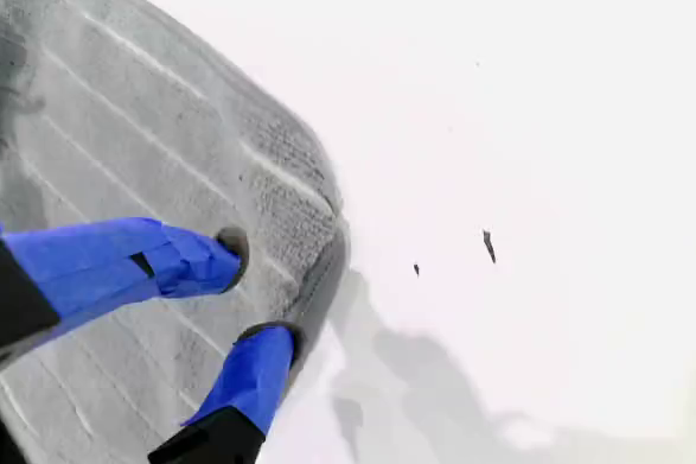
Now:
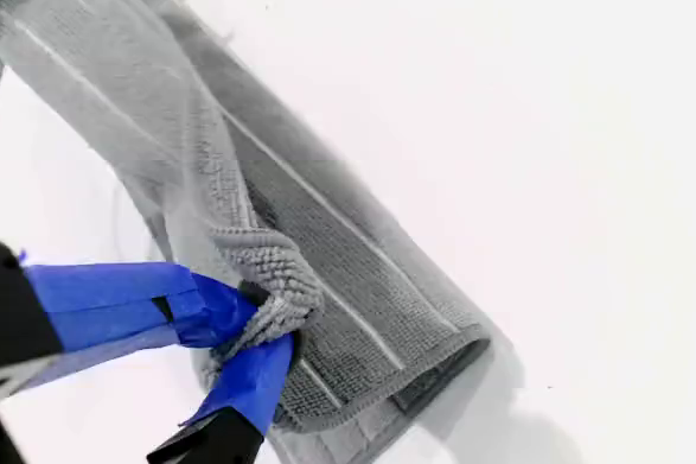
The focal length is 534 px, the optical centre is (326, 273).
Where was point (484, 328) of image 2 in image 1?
out of view
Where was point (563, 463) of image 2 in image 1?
out of view
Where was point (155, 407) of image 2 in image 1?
out of view
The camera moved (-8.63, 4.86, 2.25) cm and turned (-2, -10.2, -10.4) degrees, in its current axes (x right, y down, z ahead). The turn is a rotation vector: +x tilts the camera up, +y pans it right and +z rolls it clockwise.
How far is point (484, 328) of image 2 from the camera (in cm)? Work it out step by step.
In image 1: out of view, so can't triangulate
Estimated depth ~ 20.6 cm
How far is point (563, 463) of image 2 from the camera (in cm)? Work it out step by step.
In image 1: out of view, so can't triangulate
Estimated depth ~ 19.0 cm
